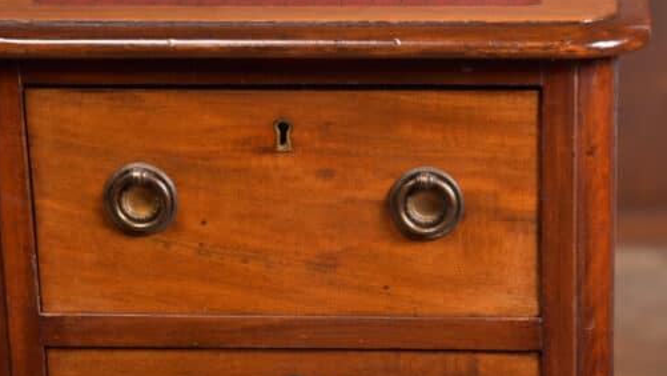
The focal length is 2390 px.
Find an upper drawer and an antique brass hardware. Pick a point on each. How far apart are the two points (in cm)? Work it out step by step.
Upper drawer: pixel (286, 202), depth ≈ 136.4 cm
Antique brass hardware: pixel (140, 199), depth ≈ 137.7 cm
Offset across the image ≈ 8.4 cm
Depth offset = 137.7 - 136.4 = 1.3 cm
Distance = √(offset across the image² + depth offset²) = √(8.4² + 1.3²) = 8.5 cm
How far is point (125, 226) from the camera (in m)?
1.368
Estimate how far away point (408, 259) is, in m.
1.368
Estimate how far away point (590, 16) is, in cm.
131.3
